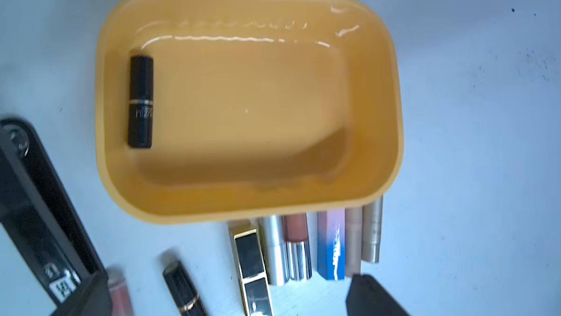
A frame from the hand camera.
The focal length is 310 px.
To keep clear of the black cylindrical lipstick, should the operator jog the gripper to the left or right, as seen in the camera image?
Right
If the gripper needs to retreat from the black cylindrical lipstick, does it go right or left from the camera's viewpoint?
Right
